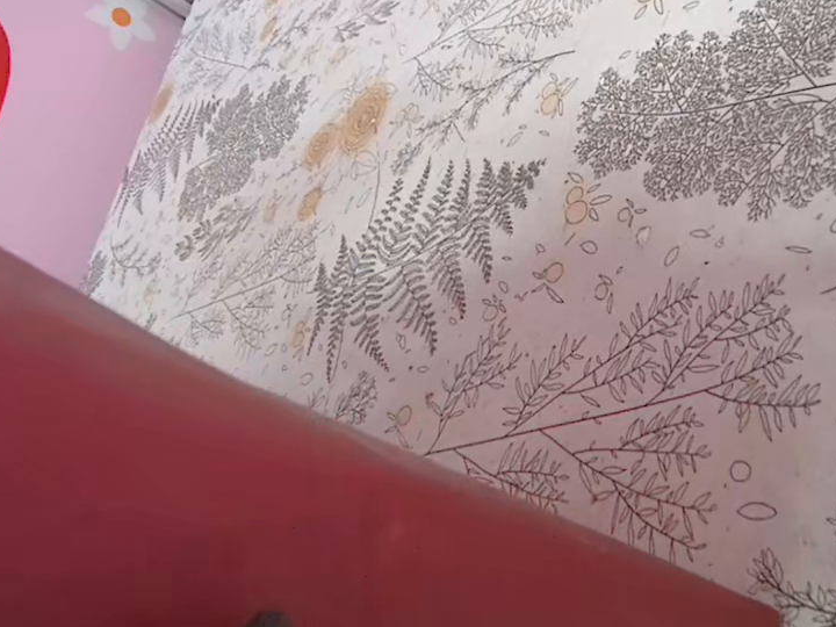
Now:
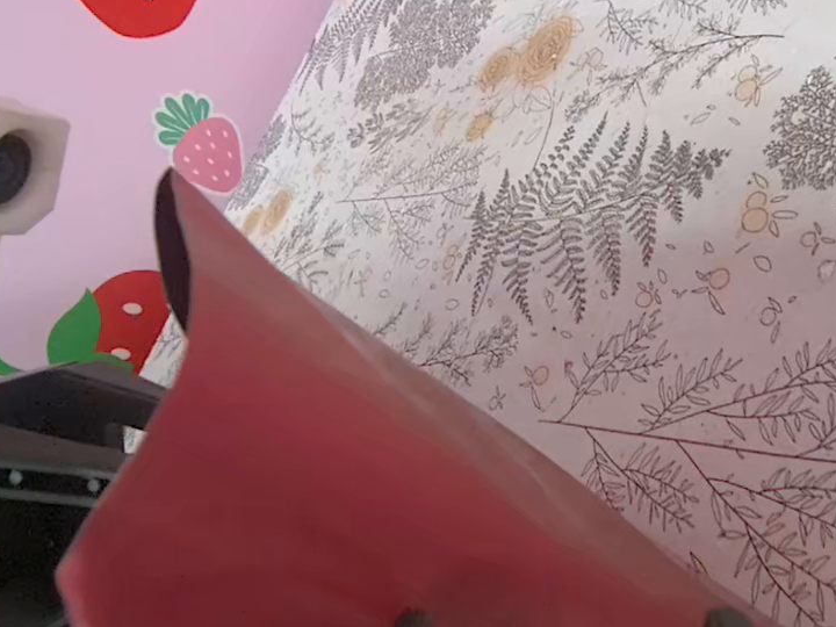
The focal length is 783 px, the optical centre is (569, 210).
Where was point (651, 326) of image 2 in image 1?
[501, 334]
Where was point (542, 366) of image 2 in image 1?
[404, 406]
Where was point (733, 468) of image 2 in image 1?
[593, 435]
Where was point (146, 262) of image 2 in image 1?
out of view
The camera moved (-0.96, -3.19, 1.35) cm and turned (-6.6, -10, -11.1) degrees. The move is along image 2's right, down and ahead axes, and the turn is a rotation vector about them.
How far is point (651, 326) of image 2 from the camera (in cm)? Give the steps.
Match in image 1: (501, 334)
Lens distortion: small
With the camera's turn undone = (501, 334) rotated by (6.6, 10, 11.1) degrees = (624, 241)
Parallax in y = 241 - 326 = -85 px
Pixels from centre = 241 - 210 = 31 px
Depth = (focal length * move down - pixels from centre * move ahead) / parallax = (783 * (-3.19) - 31 * 1.35) / (-85) = (-2497.77 - 41.85) / (-85) = -2539.62 / (-85) = 29.9 cm
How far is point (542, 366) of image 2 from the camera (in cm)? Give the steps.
Match in image 1: (404, 406)
Lens distortion: small, but non-square pixels can throw off triangulation
Depth ~ 32.9 cm
